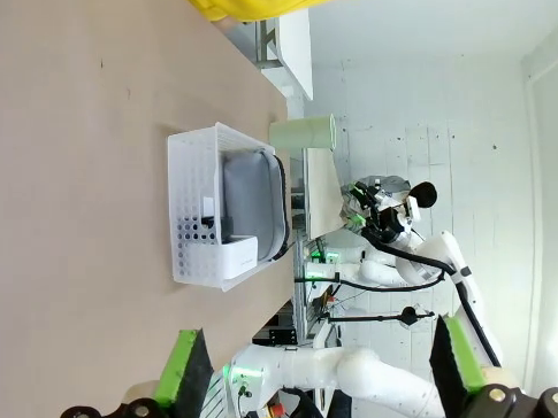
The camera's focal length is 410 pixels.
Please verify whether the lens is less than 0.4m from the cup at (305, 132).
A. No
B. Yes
A
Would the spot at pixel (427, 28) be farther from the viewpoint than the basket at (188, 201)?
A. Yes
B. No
A
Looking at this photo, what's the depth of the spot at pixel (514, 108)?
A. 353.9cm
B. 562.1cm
A
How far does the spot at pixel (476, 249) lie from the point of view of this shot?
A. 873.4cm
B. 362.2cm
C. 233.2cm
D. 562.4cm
B
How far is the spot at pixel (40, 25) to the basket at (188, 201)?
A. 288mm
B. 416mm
A
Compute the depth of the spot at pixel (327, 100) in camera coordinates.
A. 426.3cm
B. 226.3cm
A
